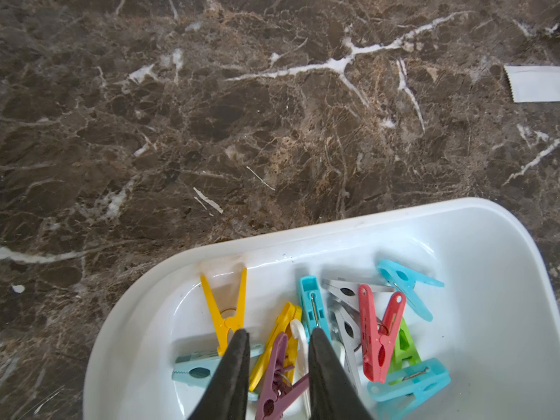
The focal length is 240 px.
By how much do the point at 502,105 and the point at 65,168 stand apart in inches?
15.56

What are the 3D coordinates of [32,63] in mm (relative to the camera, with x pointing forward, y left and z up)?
(156, 167, 93)

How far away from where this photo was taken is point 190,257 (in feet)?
0.328

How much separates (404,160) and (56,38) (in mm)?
280

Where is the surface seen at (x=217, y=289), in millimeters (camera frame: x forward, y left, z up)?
(157, 42, -50)

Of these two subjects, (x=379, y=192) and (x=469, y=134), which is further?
(x=469, y=134)

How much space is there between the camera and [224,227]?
169mm

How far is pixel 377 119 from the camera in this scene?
0.212m

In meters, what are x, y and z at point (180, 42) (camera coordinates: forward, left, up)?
(0.182, 0.077, 0.121)

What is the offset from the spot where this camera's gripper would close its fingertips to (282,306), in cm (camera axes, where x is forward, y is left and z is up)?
(7.1, -0.3, -1.4)

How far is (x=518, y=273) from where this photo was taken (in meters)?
0.151

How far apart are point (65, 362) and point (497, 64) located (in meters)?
0.450

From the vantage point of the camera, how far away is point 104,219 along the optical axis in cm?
15.3

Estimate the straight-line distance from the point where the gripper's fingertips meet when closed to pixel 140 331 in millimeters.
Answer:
68

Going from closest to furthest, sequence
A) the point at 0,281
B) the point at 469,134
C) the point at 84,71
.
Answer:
1. the point at 0,281
2. the point at 84,71
3. the point at 469,134

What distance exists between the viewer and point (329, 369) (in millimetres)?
73

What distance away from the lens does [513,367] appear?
162mm

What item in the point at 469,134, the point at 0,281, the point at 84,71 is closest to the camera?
the point at 0,281

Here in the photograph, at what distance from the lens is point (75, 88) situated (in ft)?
0.525

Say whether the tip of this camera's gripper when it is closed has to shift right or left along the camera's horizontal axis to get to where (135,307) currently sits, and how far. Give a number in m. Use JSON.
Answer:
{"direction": "left", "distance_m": 0.060}

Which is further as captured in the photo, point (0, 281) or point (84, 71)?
point (84, 71)

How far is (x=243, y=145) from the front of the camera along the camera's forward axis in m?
0.181

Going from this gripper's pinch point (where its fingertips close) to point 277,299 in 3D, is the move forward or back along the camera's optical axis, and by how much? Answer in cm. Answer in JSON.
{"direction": "forward", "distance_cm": 7.1}

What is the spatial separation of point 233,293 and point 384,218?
0.346ft

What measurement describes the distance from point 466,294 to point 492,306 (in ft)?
0.057

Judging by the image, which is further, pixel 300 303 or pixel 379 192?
pixel 379 192

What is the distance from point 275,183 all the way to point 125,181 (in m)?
0.104
